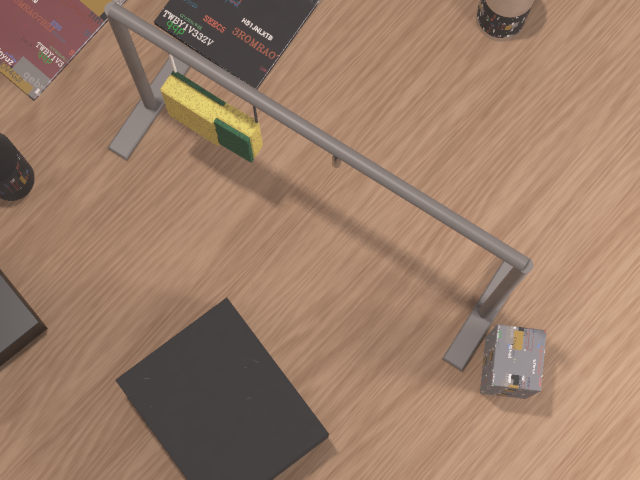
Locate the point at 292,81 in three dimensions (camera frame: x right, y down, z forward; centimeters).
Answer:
(-3.7, -21.2, 200.8)

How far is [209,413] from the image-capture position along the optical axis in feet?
6.006

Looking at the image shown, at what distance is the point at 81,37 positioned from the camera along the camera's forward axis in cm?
200.5

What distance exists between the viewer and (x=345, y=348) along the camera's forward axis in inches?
76.55

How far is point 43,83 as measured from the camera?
1994mm

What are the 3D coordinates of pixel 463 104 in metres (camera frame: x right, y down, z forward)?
(0.191, -0.181, 2.003)

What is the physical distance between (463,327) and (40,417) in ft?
1.822

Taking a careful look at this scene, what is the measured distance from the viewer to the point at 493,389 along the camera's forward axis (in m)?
1.857

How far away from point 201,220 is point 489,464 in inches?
19.24

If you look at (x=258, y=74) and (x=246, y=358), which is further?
(x=258, y=74)

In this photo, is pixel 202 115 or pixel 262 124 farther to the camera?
pixel 262 124

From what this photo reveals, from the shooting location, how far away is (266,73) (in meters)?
1.997

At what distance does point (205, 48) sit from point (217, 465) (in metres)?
0.559

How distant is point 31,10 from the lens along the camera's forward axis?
6.601 ft

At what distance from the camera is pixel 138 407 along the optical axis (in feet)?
6.009

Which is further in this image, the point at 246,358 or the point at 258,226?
the point at 258,226

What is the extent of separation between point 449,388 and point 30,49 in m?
0.712
